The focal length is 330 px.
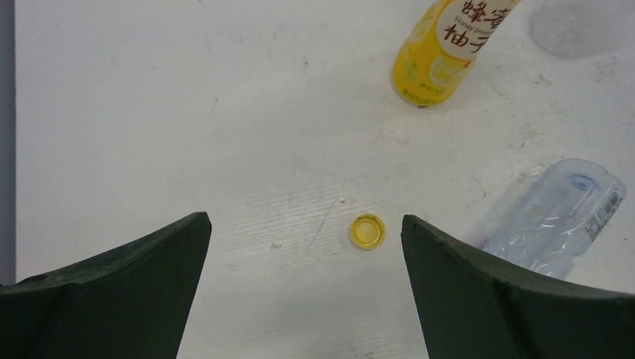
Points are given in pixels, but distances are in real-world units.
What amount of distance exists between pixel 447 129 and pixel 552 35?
16.0 centimetres

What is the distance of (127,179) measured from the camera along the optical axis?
299 millimetres

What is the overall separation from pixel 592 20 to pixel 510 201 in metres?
0.225

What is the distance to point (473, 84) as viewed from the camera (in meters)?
0.322

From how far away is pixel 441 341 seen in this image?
102 millimetres

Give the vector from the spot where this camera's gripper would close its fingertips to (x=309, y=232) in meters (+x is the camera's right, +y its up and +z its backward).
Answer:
(0.000, -0.026, -0.139)

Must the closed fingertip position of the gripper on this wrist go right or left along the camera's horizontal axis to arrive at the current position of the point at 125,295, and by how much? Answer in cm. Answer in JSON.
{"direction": "left", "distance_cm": 4.5}

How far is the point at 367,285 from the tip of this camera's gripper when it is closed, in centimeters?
15.6

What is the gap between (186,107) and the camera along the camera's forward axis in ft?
1.036

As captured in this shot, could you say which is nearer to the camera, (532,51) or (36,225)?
(36,225)

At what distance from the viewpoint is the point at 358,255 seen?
285mm

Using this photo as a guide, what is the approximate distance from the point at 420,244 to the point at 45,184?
0.341m

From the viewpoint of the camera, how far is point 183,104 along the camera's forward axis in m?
0.317

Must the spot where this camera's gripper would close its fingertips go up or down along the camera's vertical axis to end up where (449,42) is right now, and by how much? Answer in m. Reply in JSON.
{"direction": "up", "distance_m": 0.115}

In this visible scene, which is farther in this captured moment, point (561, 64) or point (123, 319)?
point (561, 64)

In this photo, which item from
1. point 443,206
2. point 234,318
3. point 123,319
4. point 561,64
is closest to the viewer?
point 123,319

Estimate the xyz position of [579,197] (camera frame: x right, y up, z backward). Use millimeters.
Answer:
(243, -12, -295)

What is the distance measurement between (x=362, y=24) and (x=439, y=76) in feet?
0.404

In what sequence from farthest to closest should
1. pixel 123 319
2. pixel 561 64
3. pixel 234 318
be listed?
pixel 561 64 > pixel 234 318 > pixel 123 319

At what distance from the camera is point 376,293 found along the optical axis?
27.7 centimetres

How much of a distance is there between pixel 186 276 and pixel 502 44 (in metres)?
0.367

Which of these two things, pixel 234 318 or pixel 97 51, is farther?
pixel 97 51

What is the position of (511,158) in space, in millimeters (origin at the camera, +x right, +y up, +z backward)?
(185, 23, -304)

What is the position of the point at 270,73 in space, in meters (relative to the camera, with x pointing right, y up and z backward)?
(-0.045, 0.110, -0.324)

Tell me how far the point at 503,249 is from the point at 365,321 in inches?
5.46

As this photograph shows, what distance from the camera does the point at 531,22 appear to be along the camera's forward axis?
0.338 metres

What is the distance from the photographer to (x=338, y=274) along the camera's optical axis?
0.921 feet
